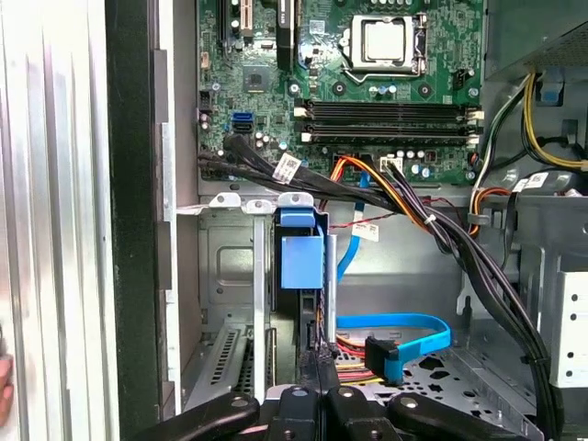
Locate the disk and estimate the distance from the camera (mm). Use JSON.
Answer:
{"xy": [301, 263], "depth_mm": 180}

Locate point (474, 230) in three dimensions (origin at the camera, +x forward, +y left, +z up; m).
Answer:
(0.296, -0.148, -0.004)

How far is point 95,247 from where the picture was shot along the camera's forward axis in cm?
33.3

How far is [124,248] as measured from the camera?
159 mm

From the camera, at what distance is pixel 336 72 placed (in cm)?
30.9

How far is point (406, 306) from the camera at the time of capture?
0.35 m

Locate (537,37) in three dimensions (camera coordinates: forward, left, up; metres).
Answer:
(0.259, -0.175, 0.135)

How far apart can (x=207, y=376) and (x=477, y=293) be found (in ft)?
0.60

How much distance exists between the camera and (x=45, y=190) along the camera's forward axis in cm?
32.7

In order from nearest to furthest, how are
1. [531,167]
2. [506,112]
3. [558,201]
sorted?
[558,201] → [506,112] → [531,167]

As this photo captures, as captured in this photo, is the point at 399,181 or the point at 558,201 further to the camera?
the point at 399,181

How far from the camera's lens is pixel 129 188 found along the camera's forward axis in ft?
0.52

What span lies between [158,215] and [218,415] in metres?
0.09

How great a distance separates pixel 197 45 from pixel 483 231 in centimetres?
28.8

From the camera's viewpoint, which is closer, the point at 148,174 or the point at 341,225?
the point at 148,174

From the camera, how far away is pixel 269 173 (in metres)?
0.25

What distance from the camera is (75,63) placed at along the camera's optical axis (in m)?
0.32

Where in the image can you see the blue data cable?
(424, 345)

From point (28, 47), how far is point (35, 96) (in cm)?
4.3
